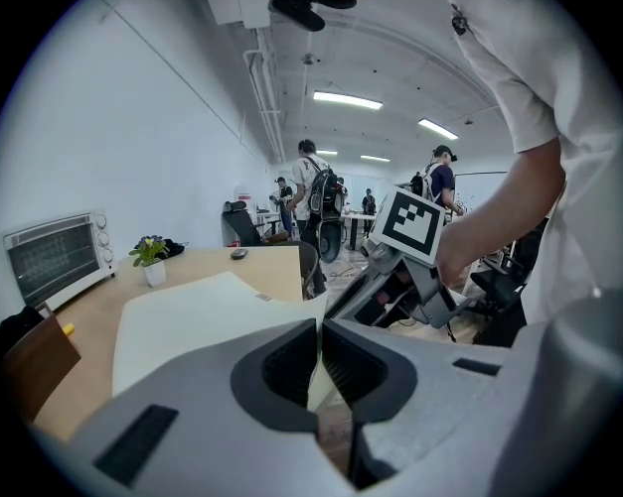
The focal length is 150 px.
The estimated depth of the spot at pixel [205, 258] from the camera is 57.3 cm.
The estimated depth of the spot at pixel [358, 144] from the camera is 475.1 cm.
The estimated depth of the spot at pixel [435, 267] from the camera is 11.5 cm.
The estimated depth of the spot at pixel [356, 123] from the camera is 372.7 cm.
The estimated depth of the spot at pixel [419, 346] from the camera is 5.7 cm.
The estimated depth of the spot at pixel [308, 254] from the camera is 108.1 cm.
